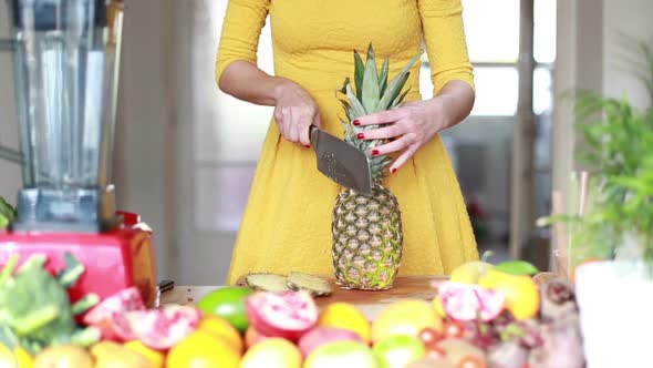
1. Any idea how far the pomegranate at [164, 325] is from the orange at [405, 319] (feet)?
Estimated: 0.8 feet.
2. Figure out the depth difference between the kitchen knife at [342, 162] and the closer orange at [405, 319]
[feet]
Roughly 1.4 feet.
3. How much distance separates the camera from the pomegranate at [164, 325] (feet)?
Approximately 4.8 feet.
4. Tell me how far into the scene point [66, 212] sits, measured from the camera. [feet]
5.0 feet, roughly.
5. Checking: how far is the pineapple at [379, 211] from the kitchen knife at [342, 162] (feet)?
About 0.3 feet.
